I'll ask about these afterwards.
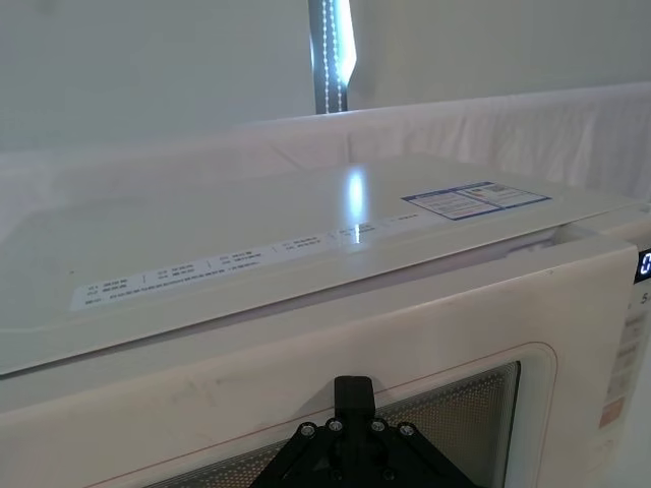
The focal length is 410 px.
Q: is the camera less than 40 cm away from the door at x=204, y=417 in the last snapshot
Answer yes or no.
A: yes
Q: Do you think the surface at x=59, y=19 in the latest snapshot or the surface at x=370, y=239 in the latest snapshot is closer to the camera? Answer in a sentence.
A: The closer one is the surface at x=370, y=239 in the latest snapshot.
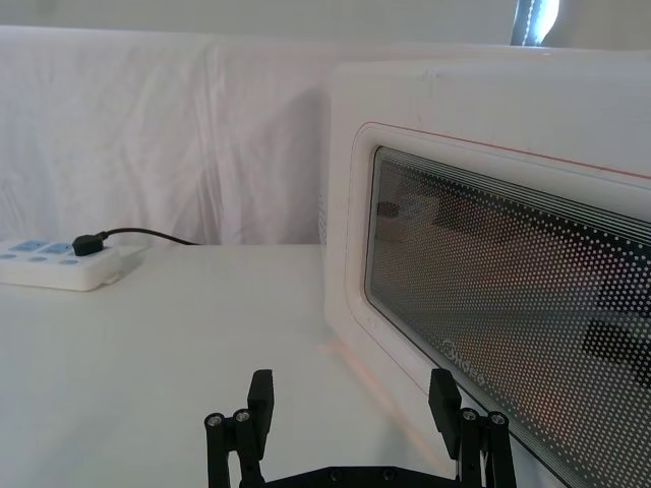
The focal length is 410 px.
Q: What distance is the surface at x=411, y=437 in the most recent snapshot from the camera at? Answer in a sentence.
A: The surface at x=411, y=437 in the most recent snapshot sits about 28.8 cm away.
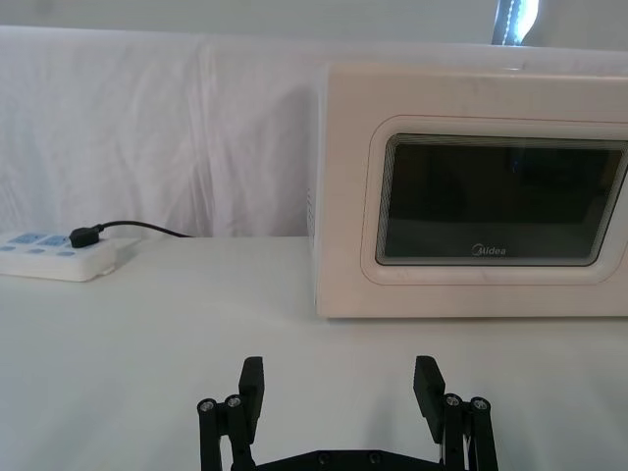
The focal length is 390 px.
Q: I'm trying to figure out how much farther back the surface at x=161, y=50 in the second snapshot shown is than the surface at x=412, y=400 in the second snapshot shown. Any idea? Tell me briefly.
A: Looks like 29.1 cm.
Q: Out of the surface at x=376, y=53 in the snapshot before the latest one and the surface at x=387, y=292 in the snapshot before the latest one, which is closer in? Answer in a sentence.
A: The surface at x=387, y=292 in the snapshot before the latest one is nearer the lens.
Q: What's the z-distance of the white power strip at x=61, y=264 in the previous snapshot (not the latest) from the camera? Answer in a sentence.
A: I'd estimate 46.9 cm.
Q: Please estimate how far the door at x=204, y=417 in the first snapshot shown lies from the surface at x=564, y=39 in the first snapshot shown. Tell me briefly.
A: About 108.7 cm apart.
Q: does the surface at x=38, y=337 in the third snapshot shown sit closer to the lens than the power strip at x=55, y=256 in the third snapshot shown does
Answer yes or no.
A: yes
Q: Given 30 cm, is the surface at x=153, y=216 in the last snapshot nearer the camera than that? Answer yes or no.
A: no
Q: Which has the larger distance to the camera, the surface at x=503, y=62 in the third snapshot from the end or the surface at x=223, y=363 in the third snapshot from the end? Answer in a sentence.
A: I'd go with the surface at x=503, y=62 in the third snapshot from the end.
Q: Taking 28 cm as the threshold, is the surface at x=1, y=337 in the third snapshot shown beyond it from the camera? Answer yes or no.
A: yes
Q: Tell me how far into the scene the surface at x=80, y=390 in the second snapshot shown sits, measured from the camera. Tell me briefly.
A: Looks like 32.3 cm.
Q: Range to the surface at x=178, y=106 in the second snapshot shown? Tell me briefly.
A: About 60.8 cm.
